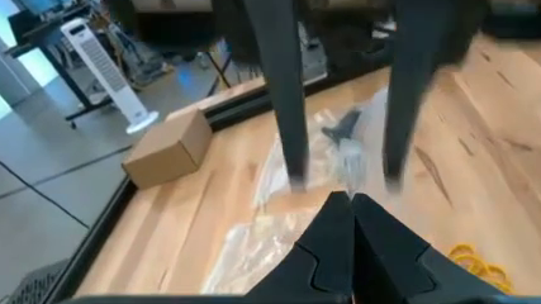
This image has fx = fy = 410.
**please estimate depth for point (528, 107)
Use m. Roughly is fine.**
0.39 m

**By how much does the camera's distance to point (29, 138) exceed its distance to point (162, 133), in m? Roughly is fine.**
4.24 m

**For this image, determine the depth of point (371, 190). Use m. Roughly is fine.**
0.40 m

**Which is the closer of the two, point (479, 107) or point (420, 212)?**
Point (420, 212)

